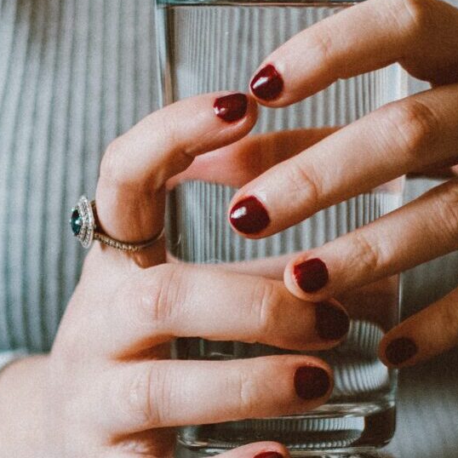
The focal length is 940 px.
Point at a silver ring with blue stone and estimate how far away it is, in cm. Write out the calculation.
Location: (94, 231)
Edge pixels: (71, 216), (147, 247)
Apparent size = √((147 − 71)² + (247 − 216)²) = 82 px
Physical size ≈ 2.3 cm
Distance = focal length × physical size ÷ apparent size = 940 × 2.3 ÷ 82 = 26.4 cm
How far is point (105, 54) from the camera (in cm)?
38.8
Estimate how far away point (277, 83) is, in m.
0.223
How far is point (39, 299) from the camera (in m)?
0.383
